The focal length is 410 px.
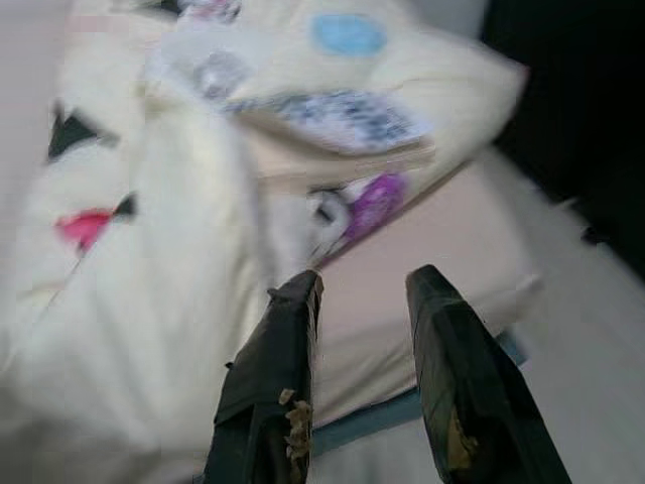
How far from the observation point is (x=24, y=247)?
0.379m

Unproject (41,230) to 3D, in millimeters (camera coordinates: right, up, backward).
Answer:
(-272, 6, -391)

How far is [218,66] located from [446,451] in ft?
1.773

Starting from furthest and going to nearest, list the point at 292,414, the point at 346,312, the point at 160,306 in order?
the point at 346,312, the point at 160,306, the point at 292,414

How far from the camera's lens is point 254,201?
0.322 metres

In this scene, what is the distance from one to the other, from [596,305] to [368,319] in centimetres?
72.2

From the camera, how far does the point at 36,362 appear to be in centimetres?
28.8

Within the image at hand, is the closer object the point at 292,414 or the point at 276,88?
the point at 292,414

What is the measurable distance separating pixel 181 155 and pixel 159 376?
163 millimetres

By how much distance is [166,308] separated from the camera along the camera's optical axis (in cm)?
27.9

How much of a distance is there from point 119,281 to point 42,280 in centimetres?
11.7

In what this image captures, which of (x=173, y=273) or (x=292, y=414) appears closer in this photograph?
(x=292, y=414)

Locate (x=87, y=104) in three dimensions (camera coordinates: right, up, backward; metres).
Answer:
(-0.298, 0.167, -0.512)

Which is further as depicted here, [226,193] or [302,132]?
[302,132]

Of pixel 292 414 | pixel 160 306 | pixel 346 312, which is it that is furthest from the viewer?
pixel 346 312

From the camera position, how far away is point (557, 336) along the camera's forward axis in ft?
2.743

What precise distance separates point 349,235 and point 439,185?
0.521 feet

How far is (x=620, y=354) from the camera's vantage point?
0.816m

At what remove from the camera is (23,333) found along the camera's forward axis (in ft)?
1.063

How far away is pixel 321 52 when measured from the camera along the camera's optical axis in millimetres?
510

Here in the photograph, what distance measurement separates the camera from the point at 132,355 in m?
0.279

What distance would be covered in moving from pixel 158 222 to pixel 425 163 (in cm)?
30.4

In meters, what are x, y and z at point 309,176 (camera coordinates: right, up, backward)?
(-0.013, 0.057, -0.391)
